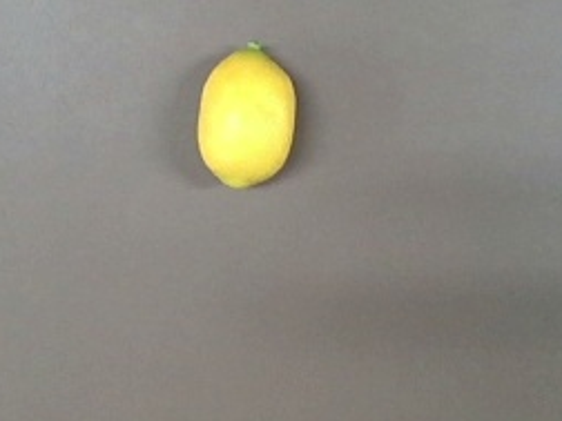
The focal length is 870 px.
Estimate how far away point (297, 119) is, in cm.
58.9
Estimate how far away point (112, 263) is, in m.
0.599
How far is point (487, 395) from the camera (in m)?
0.605
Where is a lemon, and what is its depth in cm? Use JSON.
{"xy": [248, 96], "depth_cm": 52.5}
